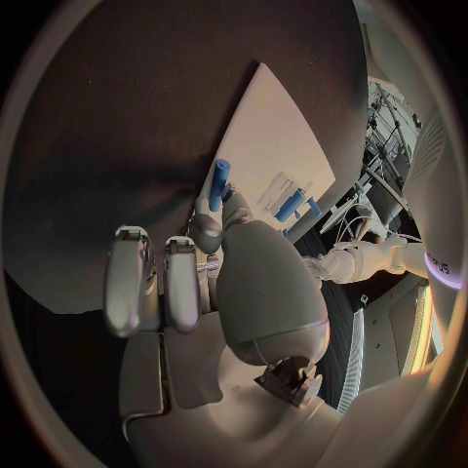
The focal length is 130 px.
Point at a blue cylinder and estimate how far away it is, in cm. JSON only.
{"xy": [221, 168], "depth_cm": 11.0}
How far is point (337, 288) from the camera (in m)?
1.885
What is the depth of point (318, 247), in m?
2.135
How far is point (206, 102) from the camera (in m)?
0.079
